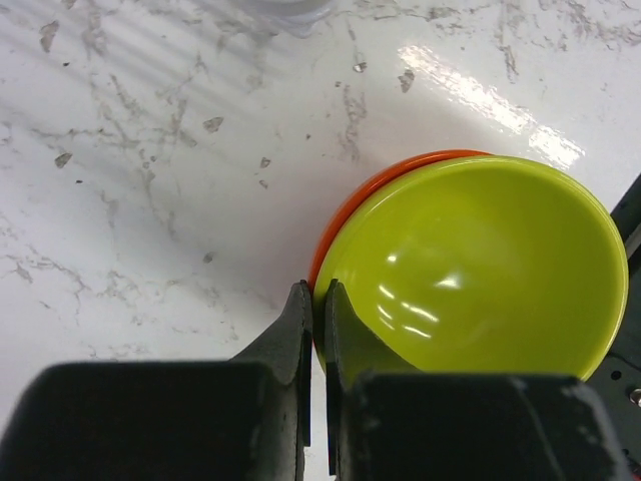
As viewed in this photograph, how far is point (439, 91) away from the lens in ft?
0.673

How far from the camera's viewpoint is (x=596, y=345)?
14.5 centimetres

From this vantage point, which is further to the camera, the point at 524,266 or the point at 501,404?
the point at 524,266

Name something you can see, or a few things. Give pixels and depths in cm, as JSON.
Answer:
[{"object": "orange bowl", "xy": [346, 205], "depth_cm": 13.9}, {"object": "lime green bowl", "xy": [481, 271], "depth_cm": 16.7}]

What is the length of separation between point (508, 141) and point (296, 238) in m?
0.127

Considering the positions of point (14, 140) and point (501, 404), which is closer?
point (501, 404)

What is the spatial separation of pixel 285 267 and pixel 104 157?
11.5 centimetres

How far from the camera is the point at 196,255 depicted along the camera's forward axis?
225mm

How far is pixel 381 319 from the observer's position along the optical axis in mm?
170

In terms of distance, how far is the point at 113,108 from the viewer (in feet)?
0.674

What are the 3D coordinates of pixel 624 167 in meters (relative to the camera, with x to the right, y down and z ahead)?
(0.166, -0.041, 0.215)

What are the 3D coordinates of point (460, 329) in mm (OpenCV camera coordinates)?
(59, 38, 172)

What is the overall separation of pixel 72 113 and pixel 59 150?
22mm

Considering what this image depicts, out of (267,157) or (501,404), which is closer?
(501,404)

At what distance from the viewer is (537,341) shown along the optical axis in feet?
0.526

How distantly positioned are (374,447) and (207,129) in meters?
0.205

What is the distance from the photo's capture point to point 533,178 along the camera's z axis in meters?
0.131

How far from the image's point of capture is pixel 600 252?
13.8cm
